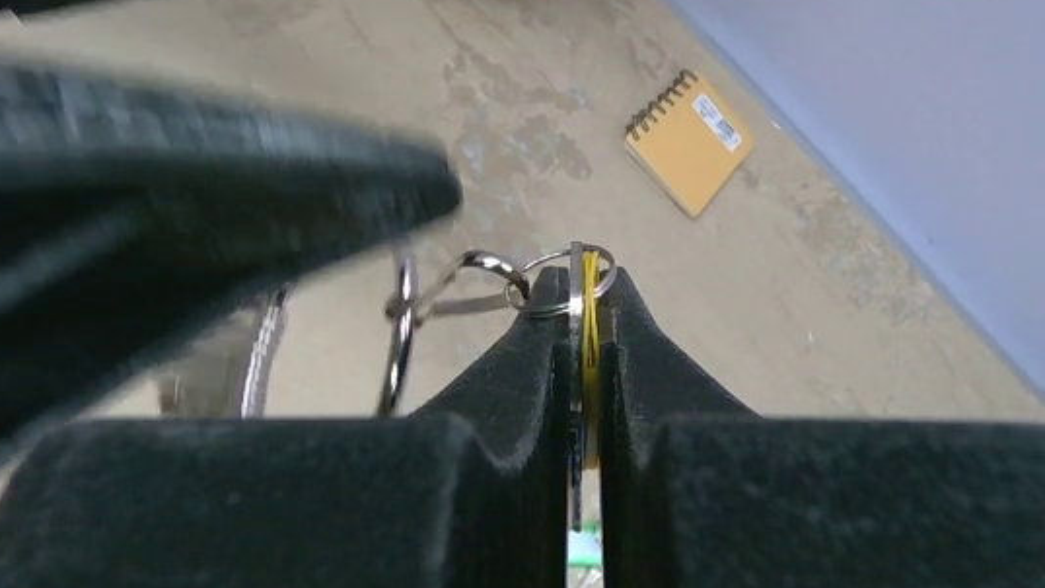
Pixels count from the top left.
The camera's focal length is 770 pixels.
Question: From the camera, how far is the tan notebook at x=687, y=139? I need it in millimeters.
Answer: 595

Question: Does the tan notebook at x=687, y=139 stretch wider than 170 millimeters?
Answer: nope

